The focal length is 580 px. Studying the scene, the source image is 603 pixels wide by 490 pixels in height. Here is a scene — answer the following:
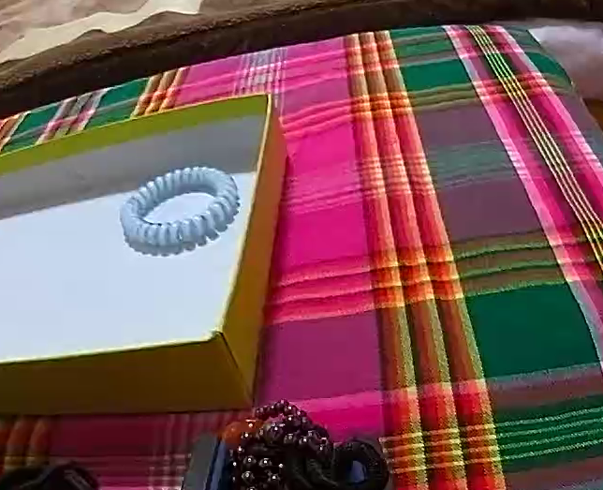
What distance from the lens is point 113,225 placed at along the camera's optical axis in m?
0.261

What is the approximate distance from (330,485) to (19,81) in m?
0.591

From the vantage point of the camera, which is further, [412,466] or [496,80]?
[496,80]

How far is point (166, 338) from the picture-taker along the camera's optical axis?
0.655 ft

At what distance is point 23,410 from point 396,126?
0.207 m

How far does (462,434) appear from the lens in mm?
149

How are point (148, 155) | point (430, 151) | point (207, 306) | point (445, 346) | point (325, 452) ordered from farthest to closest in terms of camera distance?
1. point (148, 155)
2. point (430, 151)
3. point (207, 306)
4. point (445, 346)
5. point (325, 452)

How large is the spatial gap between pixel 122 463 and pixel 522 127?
221 millimetres

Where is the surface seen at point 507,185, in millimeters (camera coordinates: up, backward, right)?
(25, -224, 84)

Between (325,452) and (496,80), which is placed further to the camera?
(496,80)

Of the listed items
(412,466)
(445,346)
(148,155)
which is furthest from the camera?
(148,155)

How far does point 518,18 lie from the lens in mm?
456

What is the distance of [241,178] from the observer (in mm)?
269

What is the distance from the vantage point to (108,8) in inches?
34.09

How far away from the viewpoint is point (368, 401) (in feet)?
0.537

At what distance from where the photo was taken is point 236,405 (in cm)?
16.9

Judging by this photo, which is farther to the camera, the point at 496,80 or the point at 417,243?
the point at 496,80

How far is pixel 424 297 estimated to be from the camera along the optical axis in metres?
0.189

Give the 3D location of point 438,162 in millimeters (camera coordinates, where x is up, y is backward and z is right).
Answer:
(37, -247, 60)

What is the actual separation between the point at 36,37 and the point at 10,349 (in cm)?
77.4

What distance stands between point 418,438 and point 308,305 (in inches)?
2.50

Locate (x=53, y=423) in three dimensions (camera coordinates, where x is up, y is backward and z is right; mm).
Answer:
(-61, -180, -86)
